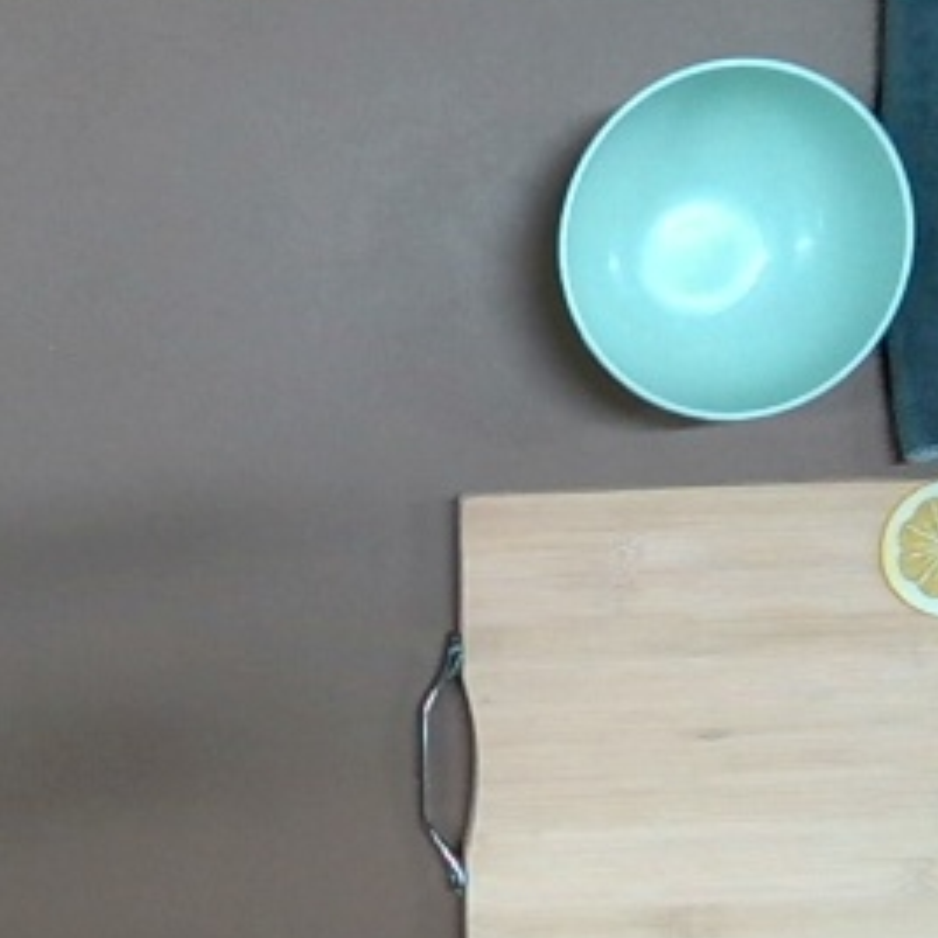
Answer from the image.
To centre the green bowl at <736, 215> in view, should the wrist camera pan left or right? right
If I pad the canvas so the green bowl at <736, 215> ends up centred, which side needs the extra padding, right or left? right
